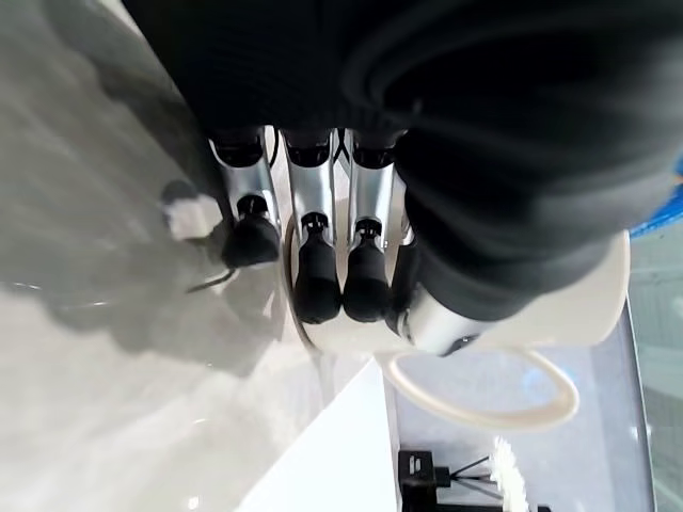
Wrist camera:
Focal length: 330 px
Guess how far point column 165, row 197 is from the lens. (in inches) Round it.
4

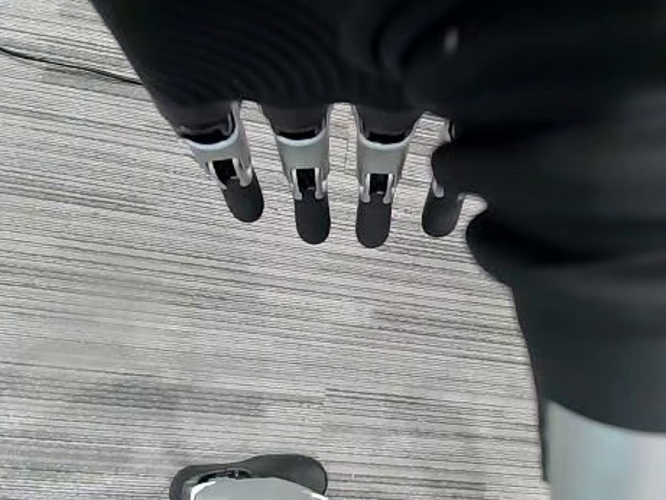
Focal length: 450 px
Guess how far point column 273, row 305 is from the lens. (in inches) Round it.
23

